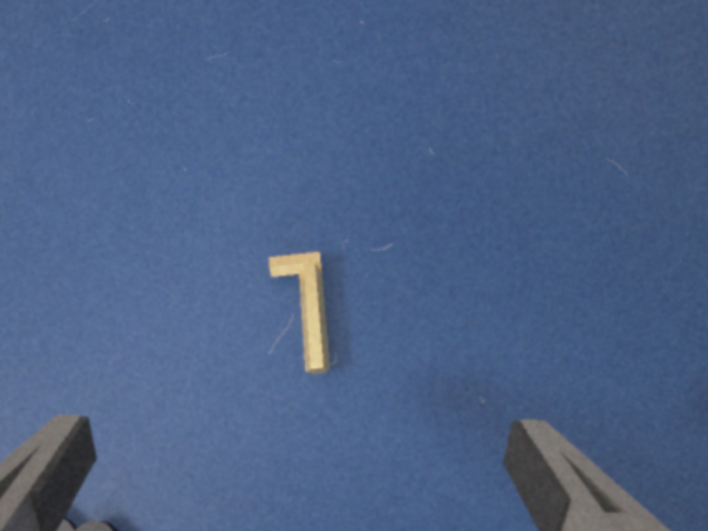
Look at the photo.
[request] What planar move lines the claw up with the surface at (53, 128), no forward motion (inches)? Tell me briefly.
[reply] That's 4.4 inches left and 1.7 inches up.
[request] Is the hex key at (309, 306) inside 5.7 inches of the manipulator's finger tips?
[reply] Yes
